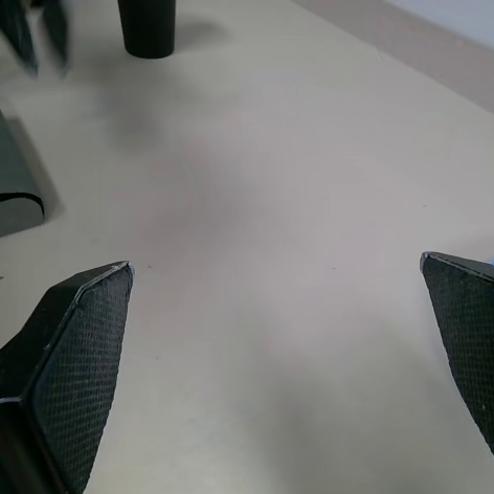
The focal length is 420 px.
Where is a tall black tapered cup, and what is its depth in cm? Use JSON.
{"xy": [146, 24], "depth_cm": 45.9}
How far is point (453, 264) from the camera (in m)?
0.088
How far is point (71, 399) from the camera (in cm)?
6.6
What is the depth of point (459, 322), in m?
0.085
